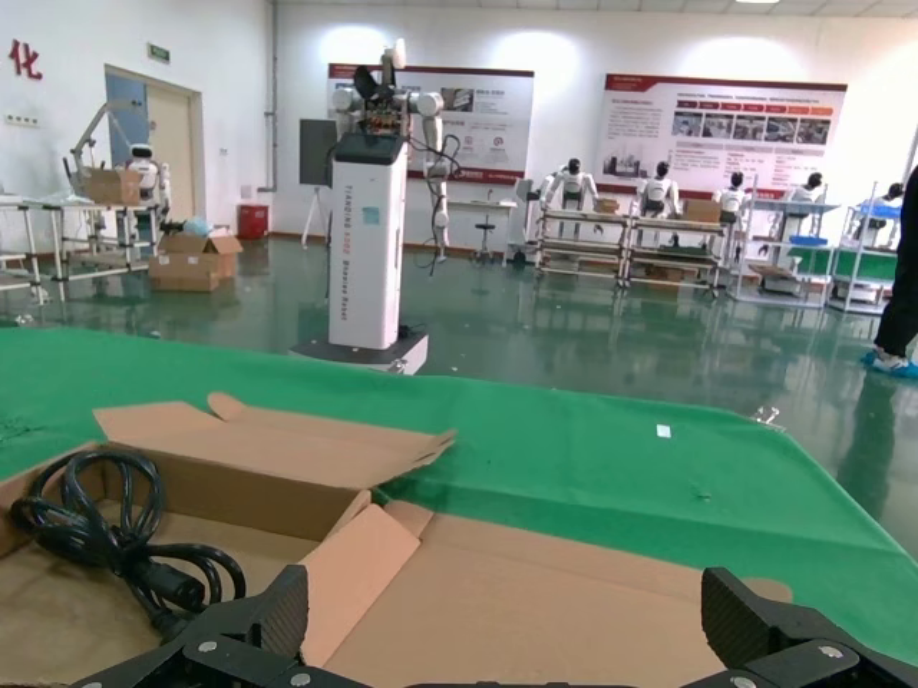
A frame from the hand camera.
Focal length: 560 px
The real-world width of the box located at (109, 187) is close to 11 in.
